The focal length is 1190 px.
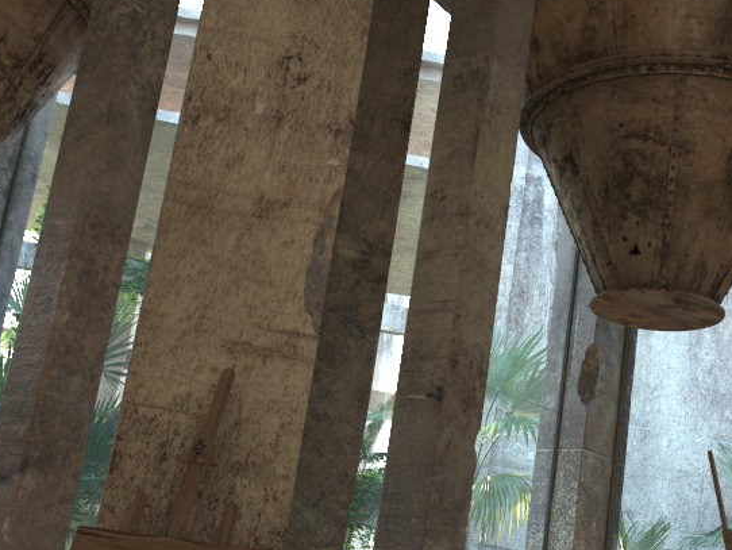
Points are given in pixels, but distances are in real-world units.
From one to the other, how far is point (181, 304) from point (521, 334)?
42630 mm

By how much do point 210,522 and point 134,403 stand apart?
478mm

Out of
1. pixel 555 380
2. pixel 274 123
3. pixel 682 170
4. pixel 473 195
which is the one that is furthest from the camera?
pixel 555 380

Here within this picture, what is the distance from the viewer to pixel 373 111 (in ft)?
27.1

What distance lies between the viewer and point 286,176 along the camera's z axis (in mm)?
4281

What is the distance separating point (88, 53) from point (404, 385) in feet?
7.62

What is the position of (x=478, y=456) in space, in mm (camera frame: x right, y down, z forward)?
(4079, 6568, 42839)

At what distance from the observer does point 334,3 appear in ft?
14.8

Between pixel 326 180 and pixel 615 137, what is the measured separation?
3.42 metres

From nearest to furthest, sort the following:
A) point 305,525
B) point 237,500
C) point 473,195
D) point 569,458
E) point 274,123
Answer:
point 237,500 < point 274,123 < point 473,195 < point 305,525 < point 569,458

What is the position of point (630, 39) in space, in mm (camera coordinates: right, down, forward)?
(1552, -1377, 7146)

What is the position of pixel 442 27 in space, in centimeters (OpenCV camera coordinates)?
(150, -486, 2385)

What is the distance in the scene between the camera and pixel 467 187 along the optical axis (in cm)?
592

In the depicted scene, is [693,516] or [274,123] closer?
[274,123]

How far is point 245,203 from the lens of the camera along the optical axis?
4233 millimetres

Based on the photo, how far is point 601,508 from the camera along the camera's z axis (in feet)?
32.1

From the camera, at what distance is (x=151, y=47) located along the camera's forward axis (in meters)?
6.07

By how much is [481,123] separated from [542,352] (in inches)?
1611

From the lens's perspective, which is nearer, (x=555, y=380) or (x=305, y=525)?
(x=305, y=525)

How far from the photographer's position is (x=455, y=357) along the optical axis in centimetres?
564

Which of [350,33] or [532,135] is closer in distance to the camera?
[350,33]

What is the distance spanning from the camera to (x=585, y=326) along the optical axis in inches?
398

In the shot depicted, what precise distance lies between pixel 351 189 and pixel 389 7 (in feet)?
4.61
